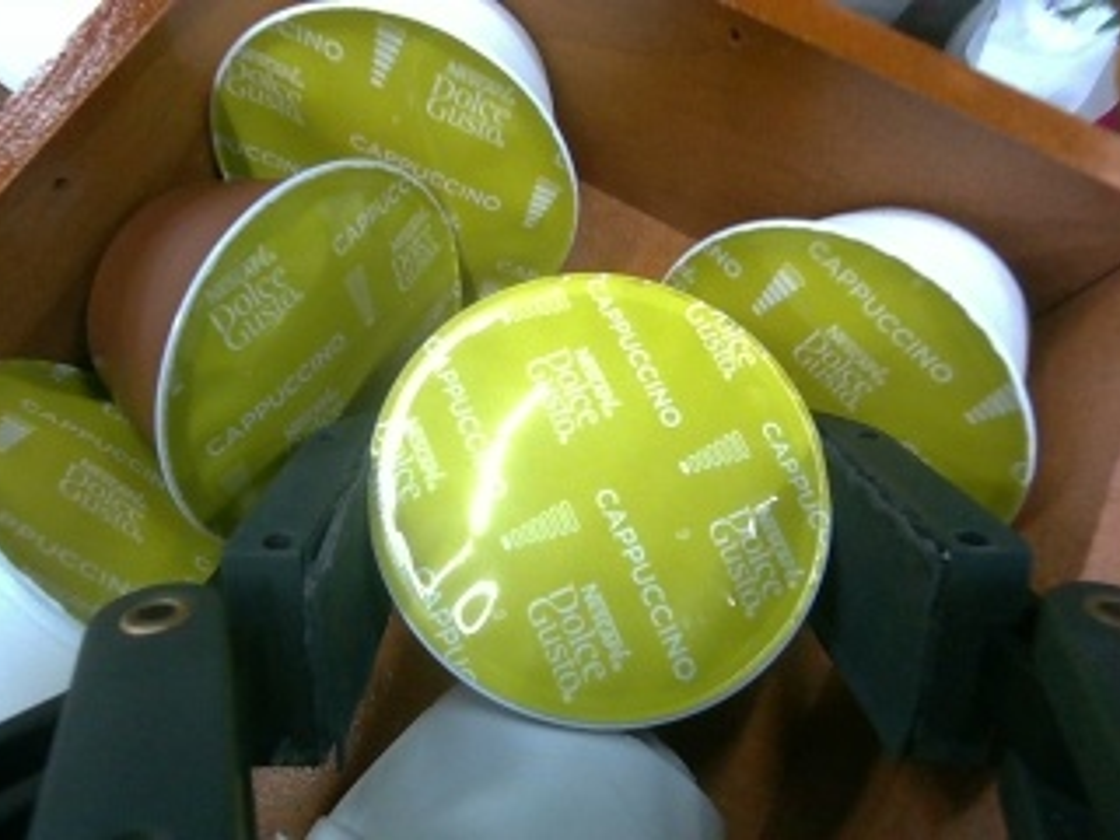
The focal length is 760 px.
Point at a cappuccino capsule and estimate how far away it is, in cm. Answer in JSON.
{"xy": [600, 502], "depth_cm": 7.4}
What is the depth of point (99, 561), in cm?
8.0
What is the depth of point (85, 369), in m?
0.10
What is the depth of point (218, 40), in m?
0.10
